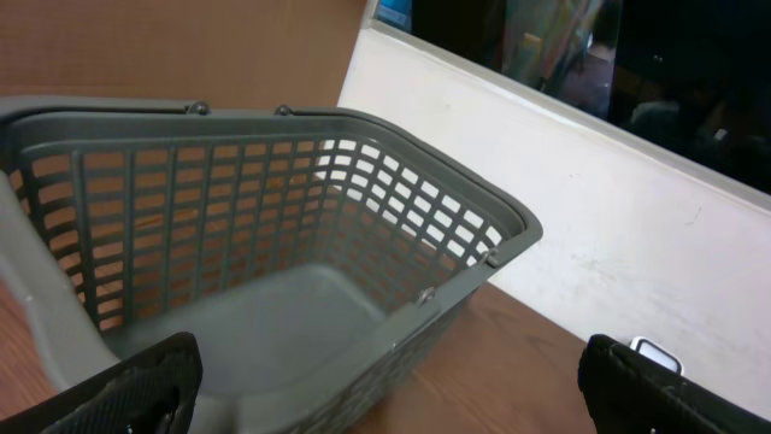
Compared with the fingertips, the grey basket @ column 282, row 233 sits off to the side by 139 millimetres to the left.
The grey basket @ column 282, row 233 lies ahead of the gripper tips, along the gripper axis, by 381 millimetres.
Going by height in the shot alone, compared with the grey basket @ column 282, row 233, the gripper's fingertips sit lower.
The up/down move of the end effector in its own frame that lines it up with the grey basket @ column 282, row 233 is 172 millimetres down.
